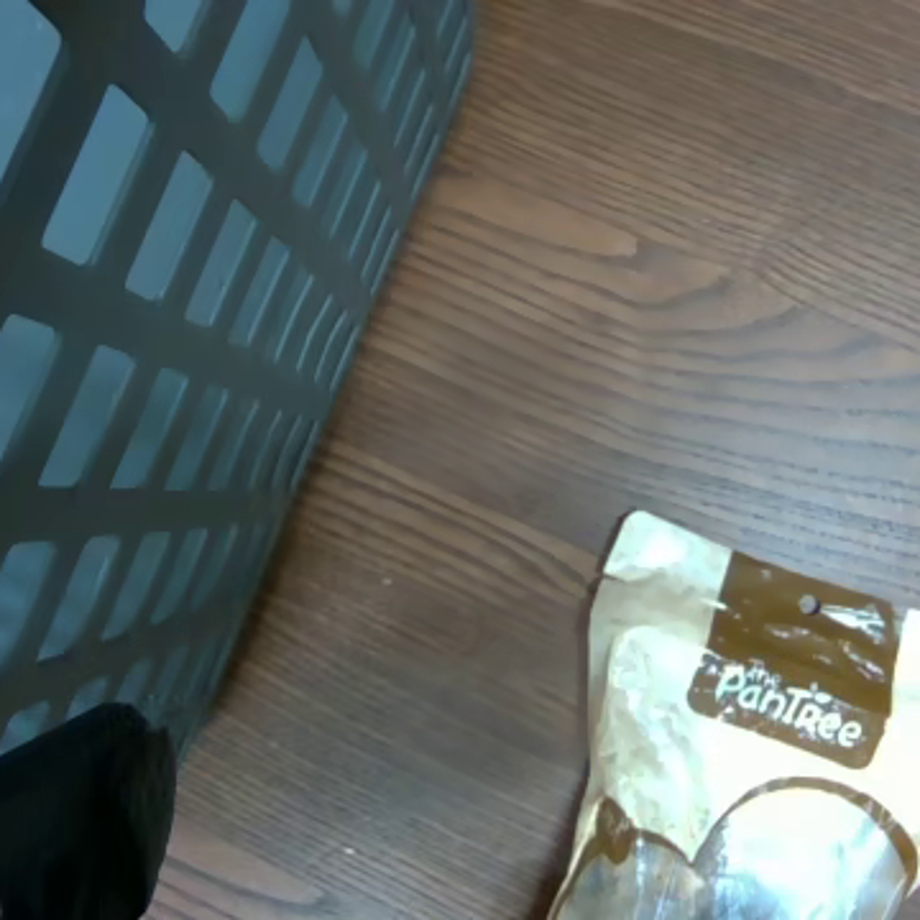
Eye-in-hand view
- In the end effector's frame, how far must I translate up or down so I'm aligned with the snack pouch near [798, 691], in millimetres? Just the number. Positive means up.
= -134
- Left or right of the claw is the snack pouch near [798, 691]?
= right
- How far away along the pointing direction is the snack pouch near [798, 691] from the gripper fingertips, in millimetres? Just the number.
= 162
